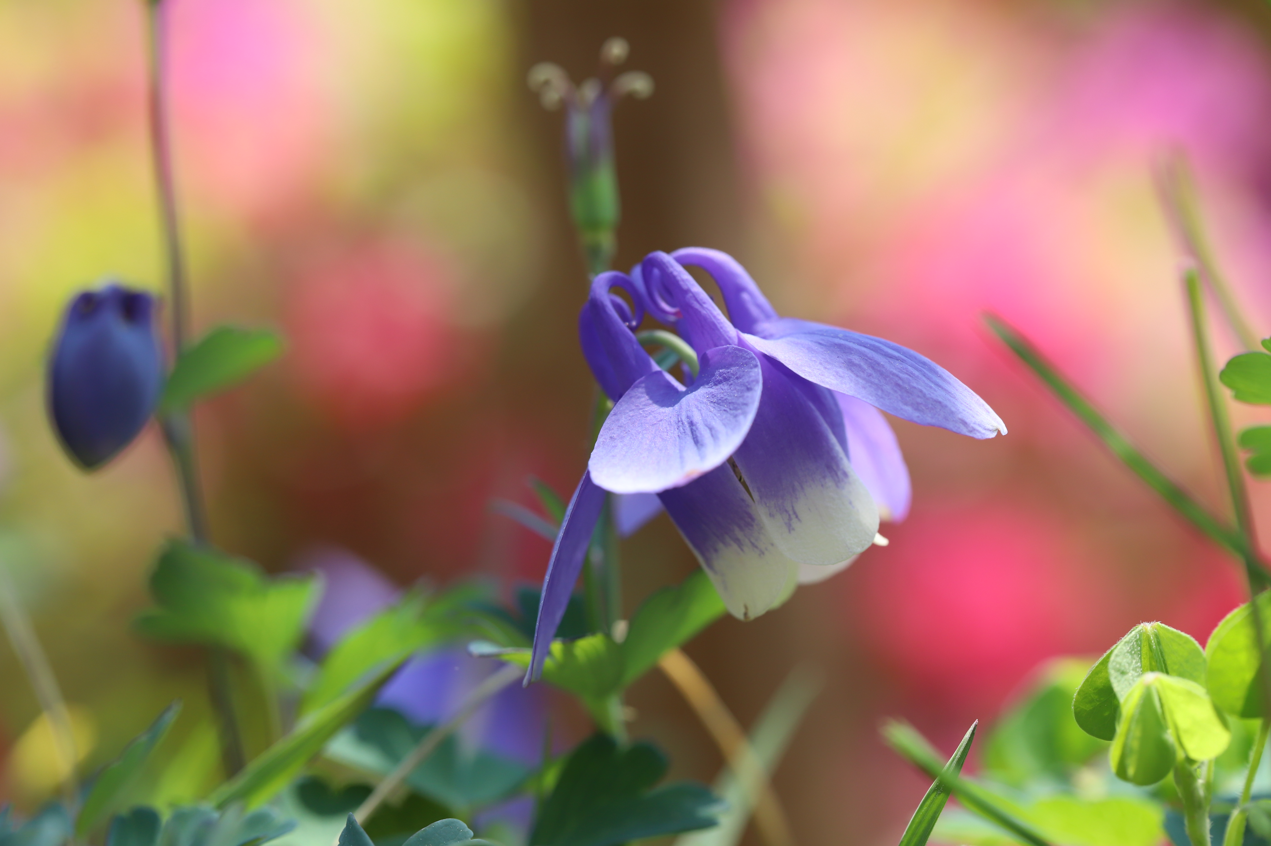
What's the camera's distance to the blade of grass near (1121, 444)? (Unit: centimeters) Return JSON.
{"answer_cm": 11.0}
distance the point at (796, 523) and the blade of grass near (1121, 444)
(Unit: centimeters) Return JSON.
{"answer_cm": 3.6}
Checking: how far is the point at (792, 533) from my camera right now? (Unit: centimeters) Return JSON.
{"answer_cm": 9.6}
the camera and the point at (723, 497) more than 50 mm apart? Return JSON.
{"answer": true}
